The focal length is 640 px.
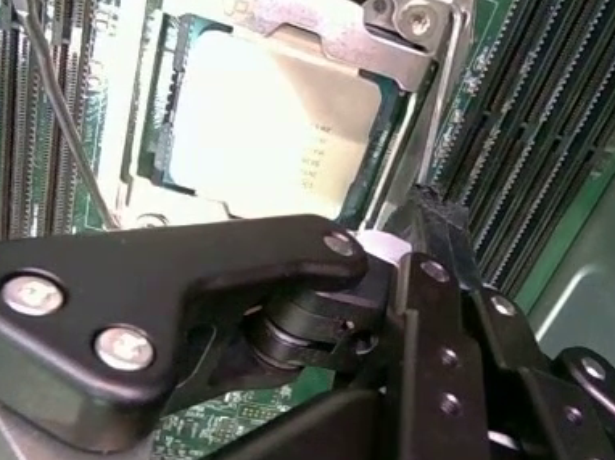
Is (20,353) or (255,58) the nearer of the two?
(20,353)

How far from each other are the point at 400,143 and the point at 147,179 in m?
0.062

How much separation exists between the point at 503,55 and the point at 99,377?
0.389ft

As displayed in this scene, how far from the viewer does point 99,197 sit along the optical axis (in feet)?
0.505

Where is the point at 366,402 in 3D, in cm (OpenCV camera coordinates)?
(0.8, 2.5, 8.9)

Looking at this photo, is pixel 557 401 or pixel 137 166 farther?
pixel 137 166

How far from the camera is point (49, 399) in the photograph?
7.1 centimetres

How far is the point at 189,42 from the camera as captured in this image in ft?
0.469

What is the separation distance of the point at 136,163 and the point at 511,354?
9.9 cm

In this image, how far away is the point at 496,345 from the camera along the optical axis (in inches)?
4.33

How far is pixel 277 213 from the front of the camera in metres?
0.163

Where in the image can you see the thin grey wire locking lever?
[61, 97]

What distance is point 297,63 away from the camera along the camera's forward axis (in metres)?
0.143

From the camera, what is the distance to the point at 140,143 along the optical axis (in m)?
0.157

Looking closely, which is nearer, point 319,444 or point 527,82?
point 319,444

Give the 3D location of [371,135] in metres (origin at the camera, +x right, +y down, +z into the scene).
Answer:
(0.015, -0.022, 0.153)

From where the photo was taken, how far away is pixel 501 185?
166mm

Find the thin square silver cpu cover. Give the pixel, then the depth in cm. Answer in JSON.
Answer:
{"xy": [348, 12], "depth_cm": 13.8}

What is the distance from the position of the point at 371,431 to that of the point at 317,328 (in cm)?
3.1
